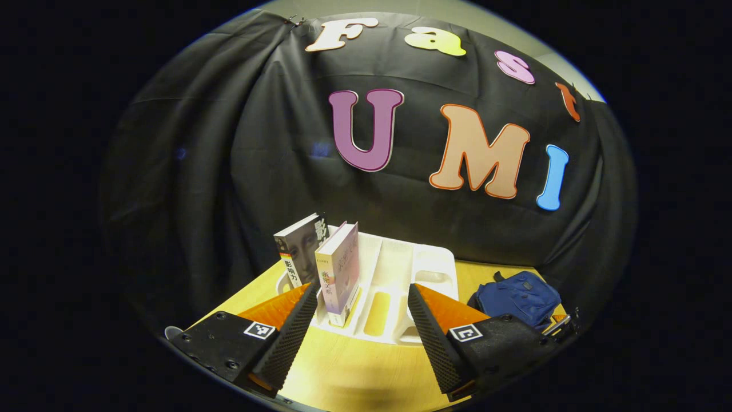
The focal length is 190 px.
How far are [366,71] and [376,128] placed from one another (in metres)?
0.23

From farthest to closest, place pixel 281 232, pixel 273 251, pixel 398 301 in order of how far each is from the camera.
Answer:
pixel 273 251
pixel 398 301
pixel 281 232

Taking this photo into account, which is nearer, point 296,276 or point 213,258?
point 296,276

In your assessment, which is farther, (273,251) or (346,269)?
(273,251)

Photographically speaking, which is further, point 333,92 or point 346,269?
point 333,92

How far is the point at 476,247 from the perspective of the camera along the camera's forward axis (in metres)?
0.63

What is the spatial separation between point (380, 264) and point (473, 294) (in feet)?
1.07

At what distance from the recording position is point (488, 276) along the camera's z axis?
22.55 inches

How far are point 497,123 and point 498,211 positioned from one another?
1.149 feet

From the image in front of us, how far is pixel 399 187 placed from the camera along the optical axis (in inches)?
23.04

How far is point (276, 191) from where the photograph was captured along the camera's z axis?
0.60 m

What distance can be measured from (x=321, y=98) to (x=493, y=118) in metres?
0.55

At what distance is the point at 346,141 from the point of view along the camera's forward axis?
0.53 metres

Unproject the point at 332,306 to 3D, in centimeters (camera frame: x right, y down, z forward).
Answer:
(-6.9, 22.0, 31.8)

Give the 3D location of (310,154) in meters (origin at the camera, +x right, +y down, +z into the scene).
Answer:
(-0.191, -0.216, 0.570)

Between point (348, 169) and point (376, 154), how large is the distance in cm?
11.6

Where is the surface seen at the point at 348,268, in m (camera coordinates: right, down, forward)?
(-0.039, 0.140, 0.374)

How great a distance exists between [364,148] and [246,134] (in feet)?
1.34

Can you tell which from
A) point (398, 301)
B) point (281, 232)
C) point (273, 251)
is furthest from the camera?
point (273, 251)

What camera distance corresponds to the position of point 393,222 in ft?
2.15

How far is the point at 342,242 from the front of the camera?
32.6 centimetres

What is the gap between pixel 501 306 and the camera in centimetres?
34.4

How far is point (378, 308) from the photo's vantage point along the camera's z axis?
427mm
